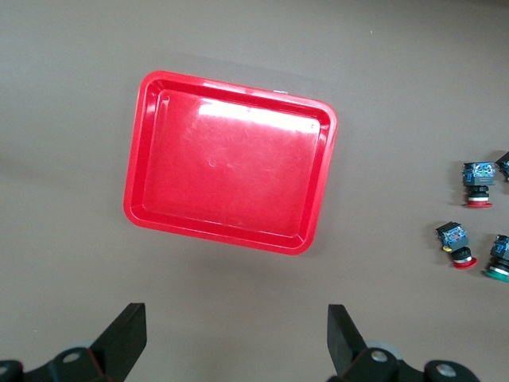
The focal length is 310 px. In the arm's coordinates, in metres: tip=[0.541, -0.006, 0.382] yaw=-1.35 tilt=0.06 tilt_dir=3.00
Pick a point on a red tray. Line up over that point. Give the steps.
Red tray: at (231, 234)
Going straight down, the gripper lands at: (256, 197)
Gap right in the image ≈ -0.043 m
Gap up in the image ≈ -0.060 m
Image right, in the arm's axes = (cos(yaw), sin(yaw)) = (cos(-1.35), sin(-1.35)) = (0.219, -0.976)
Image up, in the arm's axes = (-sin(yaw), cos(yaw)) = (0.976, 0.219)
Move = gap right × image right + gap up × image up = -0.043 × (0.219, -0.976) + (-0.060) × (0.976, 0.219) = (-0.068, 0.029) m
Target = tip + move = (0.541, -0.006) + (-0.068, 0.029) = (0.473, 0.023) m
Distance to move = √((-0.068)² + 0.029²) = 0.074 m
Already lined up (within 0.02 m)? 0.074 ≥ 0.02, so no
